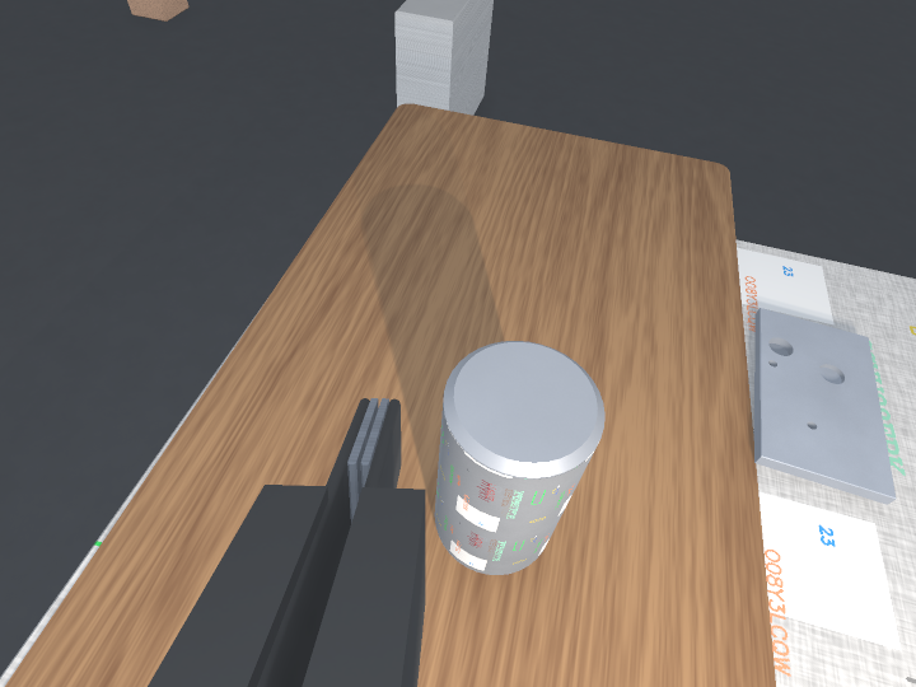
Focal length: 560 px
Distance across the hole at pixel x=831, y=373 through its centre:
17 mm
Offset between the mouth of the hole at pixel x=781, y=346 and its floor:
7 mm
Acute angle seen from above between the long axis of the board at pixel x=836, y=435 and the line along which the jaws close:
73°
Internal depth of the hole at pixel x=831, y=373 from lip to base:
4 mm
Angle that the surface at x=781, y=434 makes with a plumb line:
90°
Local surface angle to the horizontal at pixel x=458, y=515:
90°
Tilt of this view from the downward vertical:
40°
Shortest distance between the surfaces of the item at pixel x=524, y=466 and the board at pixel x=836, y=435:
139 mm
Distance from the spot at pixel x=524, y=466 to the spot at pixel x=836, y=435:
266 mm
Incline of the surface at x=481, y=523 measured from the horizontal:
90°
